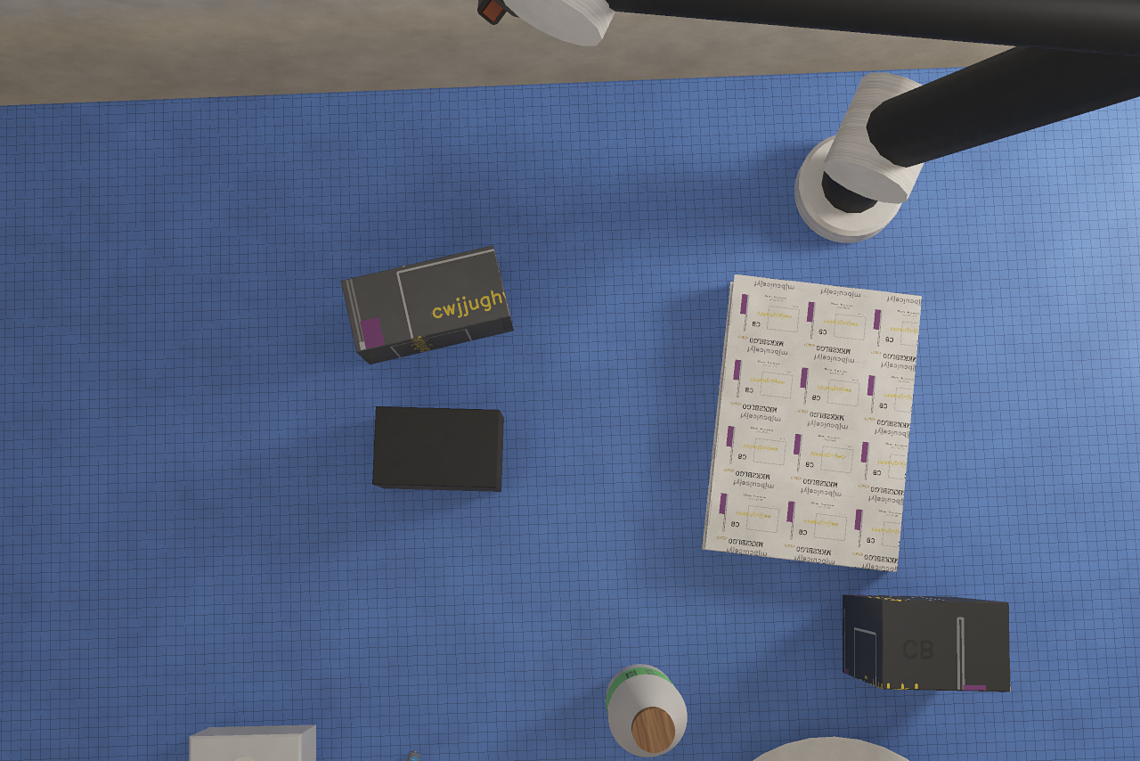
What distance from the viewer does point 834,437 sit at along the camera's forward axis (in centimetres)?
123.5

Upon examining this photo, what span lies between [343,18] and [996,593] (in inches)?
30.54

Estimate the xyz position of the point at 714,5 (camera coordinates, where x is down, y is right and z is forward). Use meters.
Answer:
(-0.219, 0.085, 0.853)

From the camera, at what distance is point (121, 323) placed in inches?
50.67

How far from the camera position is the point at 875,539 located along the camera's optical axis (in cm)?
122.4

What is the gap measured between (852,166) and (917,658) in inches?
14.66

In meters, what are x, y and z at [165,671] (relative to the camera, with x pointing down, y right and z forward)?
(0.249, -0.347, 1.250)

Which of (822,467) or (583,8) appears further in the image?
(822,467)

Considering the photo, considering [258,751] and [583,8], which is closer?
[583,8]

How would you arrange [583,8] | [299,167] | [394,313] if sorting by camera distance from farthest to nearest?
[299,167]
[394,313]
[583,8]

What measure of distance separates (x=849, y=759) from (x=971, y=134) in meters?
0.54

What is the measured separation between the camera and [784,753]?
121.7cm

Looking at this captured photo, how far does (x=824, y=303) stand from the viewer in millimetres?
1249

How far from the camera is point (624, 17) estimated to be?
136.0cm

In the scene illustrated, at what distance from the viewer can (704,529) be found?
126.0 centimetres

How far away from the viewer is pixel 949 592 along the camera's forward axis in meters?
1.25

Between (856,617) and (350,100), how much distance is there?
0.63 metres
